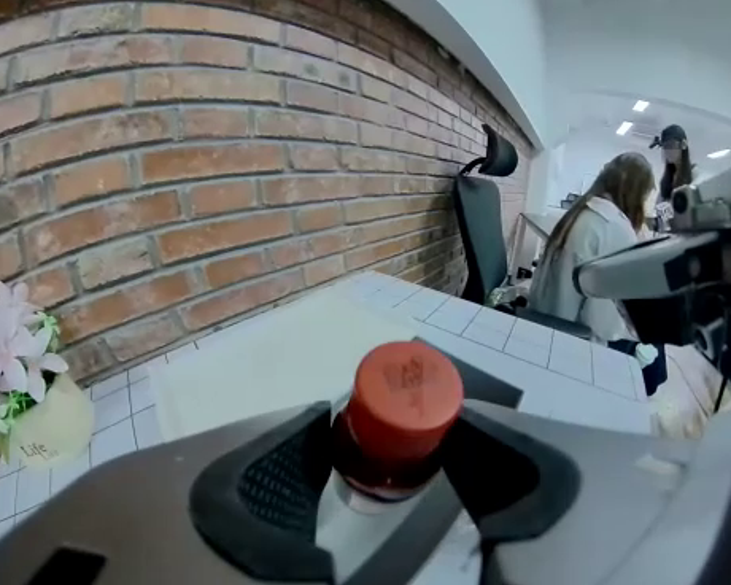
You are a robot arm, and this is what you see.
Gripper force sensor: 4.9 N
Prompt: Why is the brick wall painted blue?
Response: The brick wall isn't blue; its bricks are reddish-orange and tan.

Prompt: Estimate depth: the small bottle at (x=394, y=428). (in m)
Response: About 0.056 m

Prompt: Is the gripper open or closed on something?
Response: The gripper is closed around an object with a red top.

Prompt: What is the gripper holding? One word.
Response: Bottle

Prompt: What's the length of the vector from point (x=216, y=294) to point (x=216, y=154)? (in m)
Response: About 0.225 m

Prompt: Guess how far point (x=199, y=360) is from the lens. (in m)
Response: About 0.205 m

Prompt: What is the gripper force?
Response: 4.9 N

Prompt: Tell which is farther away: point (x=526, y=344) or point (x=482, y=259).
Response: Point (x=482, y=259)

